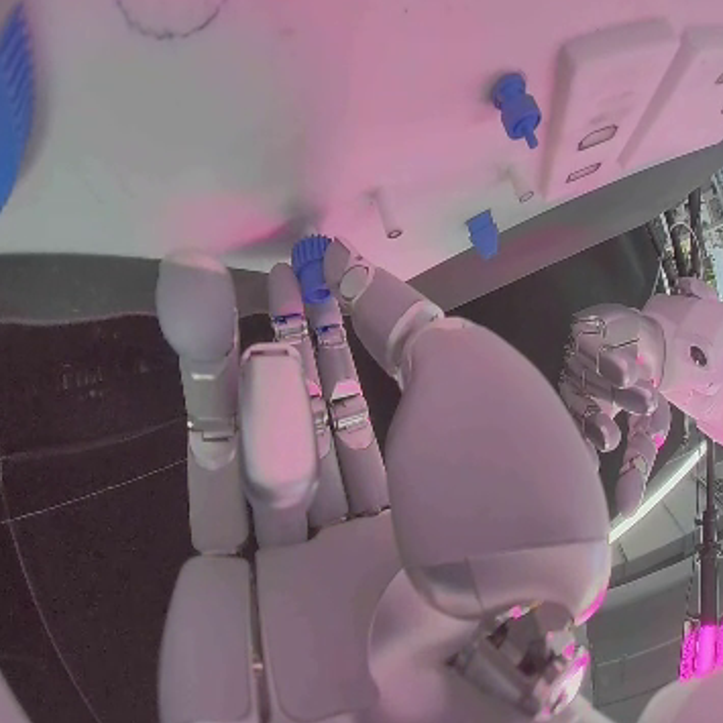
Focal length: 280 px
Question: Estimate how far the point at (192, 231) lies from the point at (286, 119) in the physical scene. Round it. Answer in a sentence.
Answer: The real-world distance between the point at (286, 119) and the point at (192, 231) is approximately 6 centimetres.

Question: From the camera, how far is the point at (434, 170)? Round it. Answer in a sentence.
Answer: The point at (434, 170) is at a depth of 11 centimetres.

Question: How far does the camera sit from the point at (286, 119)? Round it. Answer in a sentence.
Answer: The camera sees the point at (286, 119) at a depth of 7 centimetres.

Question: Work out how far the point at (398, 133) is from the point at (174, 208). Round it. Answer in a sentence.
Answer: The real-world distance between the point at (398, 133) and the point at (174, 208) is approximately 8 centimetres.

Question: So is the point at (174, 208) further from the camera than 4 centimetres, would you say? Write 1 for yes and 0 for no.
Answer: 1

